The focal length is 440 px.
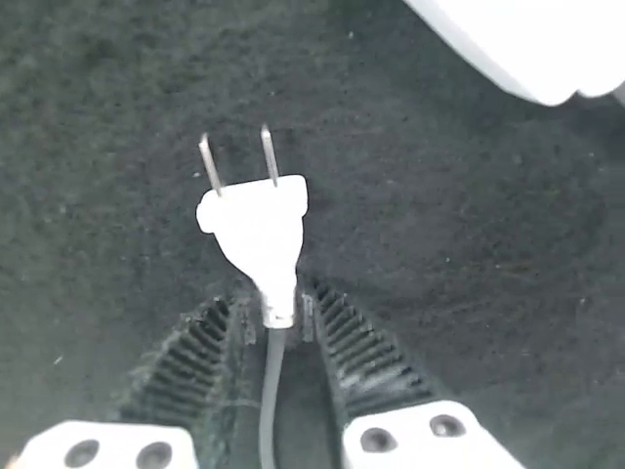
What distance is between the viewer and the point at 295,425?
0.136m

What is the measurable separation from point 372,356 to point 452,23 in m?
0.065

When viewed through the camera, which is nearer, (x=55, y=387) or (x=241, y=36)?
(x=241, y=36)

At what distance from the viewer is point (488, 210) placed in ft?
0.354

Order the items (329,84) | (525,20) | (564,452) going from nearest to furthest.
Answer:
(525,20) → (329,84) → (564,452)

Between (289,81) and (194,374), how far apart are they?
0.063 m

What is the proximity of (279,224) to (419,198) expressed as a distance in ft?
0.112

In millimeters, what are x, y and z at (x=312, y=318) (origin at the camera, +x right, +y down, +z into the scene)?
(1, 22, 108)

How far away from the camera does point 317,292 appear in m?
0.113

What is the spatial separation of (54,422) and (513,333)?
136mm

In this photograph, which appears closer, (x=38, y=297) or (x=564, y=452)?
(x=38, y=297)

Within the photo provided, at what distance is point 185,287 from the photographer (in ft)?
0.375

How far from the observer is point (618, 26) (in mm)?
76

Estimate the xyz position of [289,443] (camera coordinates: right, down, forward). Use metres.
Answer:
(-0.006, 0.067, 0.139)

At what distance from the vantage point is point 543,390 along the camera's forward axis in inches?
5.23

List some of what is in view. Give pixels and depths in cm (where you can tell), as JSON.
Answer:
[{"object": "two-prong plug", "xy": [256, 225], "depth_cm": 9.9}, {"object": "limp cord", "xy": [269, 392]}]

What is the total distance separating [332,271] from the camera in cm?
11.3

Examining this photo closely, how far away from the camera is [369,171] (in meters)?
0.103
